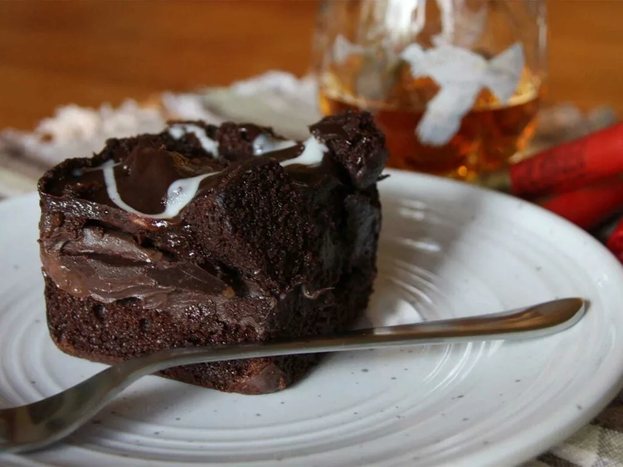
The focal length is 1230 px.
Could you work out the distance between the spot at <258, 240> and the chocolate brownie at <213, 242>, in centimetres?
1.0 cm
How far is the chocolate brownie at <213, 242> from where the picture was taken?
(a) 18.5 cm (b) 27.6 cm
(b)
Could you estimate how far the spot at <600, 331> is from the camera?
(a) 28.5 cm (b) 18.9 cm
(a)
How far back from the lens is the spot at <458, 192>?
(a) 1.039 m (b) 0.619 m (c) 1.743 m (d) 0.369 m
(d)
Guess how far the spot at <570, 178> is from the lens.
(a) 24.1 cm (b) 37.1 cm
(b)
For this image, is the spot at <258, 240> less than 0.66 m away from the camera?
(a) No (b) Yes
(b)
